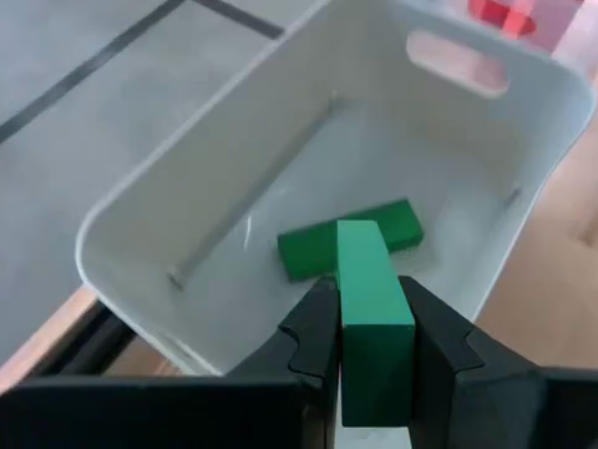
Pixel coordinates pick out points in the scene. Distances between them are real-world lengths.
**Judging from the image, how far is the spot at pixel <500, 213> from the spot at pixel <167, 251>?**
6.9 inches

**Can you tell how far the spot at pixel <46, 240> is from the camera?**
49.7 inches

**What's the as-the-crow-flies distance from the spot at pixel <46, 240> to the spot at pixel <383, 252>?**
54.6 inches

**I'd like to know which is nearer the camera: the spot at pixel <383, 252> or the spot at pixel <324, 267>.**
the spot at pixel <383, 252>

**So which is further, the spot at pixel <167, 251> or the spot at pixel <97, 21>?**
the spot at pixel <97, 21>

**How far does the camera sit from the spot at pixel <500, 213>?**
8.4 inches

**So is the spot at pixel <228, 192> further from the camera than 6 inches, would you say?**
yes

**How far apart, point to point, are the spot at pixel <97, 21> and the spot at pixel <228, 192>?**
75.6 inches

